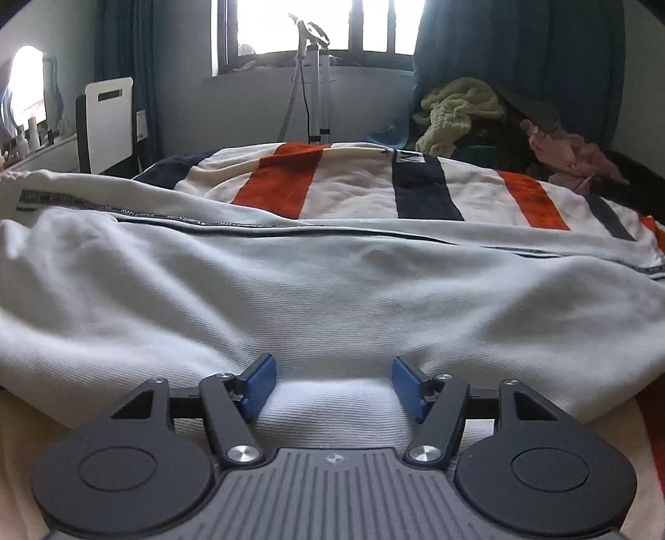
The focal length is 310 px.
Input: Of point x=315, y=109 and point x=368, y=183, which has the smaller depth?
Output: Point x=368, y=183.
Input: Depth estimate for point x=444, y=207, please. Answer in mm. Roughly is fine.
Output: 408 mm.
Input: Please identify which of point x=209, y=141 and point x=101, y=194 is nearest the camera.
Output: Point x=101, y=194.
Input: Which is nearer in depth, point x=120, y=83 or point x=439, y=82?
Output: Point x=120, y=83.
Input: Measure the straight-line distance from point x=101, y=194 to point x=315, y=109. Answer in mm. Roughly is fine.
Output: 1330 mm.
